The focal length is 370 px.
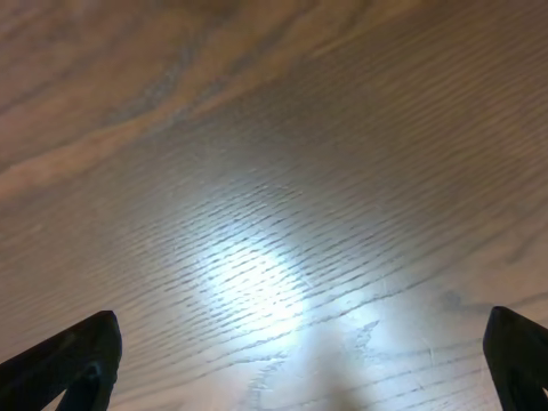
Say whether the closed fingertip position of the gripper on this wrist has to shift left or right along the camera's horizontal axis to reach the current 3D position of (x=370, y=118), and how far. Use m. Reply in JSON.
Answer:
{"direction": "right", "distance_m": 0.051}

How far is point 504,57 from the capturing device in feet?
0.660

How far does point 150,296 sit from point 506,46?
26.9cm

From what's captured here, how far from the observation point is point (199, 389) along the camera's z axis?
0.928ft

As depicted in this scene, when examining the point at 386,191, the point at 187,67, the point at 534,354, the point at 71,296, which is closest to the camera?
the point at 534,354

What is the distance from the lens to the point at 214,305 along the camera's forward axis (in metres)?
0.257

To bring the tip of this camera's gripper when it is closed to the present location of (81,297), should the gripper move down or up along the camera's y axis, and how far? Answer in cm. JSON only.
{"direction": "down", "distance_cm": 2.7}

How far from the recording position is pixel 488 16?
0.195m

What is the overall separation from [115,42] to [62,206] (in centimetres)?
10.3

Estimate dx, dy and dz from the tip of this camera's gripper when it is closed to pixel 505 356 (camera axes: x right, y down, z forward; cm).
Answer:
(4.8, 0.1, -1.1)

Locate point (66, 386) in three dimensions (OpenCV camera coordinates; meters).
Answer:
(-0.042, 0.037, 0.078)

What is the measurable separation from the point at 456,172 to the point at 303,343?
0.518 feet

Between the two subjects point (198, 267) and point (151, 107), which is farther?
point (198, 267)

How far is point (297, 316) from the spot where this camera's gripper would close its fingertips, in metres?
0.172

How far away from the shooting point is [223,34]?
201 mm

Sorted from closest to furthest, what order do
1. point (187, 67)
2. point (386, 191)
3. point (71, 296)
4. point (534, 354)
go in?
point (534, 354) → point (187, 67) → point (386, 191) → point (71, 296)

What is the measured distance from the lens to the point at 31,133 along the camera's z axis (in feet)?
0.723

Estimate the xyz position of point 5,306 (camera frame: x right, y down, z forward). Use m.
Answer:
(-0.179, 0.068, 0.259)

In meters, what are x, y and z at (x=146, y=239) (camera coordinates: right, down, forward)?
(-0.080, 0.021, 0.241)

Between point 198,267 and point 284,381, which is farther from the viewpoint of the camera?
point 284,381

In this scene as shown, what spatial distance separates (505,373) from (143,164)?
0.669ft

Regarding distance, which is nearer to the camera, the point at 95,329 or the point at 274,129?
the point at 95,329

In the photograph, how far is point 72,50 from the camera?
205 millimetres

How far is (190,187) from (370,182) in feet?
0.364

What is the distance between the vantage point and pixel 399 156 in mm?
221

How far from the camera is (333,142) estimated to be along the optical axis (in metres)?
0.219

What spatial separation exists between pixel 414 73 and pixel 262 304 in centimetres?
17.6
